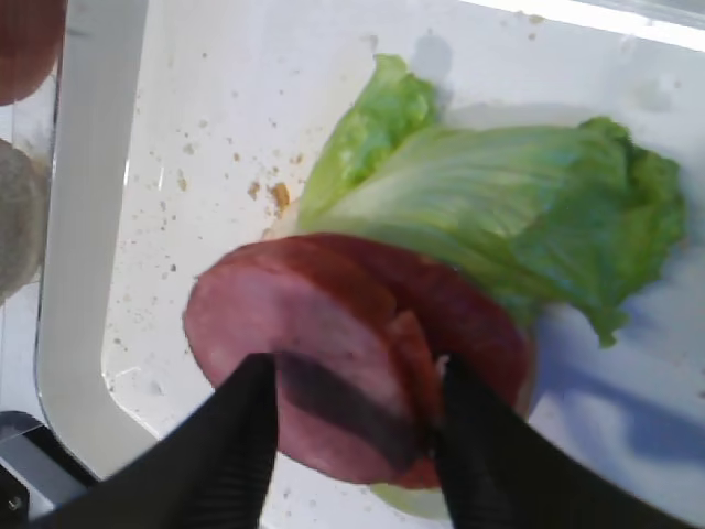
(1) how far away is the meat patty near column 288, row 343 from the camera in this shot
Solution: 11.0 centimetres.
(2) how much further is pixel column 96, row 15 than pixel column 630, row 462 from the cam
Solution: 4.7 centimetres.
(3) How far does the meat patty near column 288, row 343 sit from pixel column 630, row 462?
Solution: 9.1 centimetres.
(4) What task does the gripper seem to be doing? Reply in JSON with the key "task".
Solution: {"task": "handling slices of meat over a tray with lettuce, possibly to put together a sandwich"}
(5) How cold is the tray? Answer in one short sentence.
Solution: I can't tell the tray's temperature from a photo.
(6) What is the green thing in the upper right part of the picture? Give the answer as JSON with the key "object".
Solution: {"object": "lettuce leaf"}
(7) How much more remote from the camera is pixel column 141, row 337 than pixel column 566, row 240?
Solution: 10.8 centimetres.
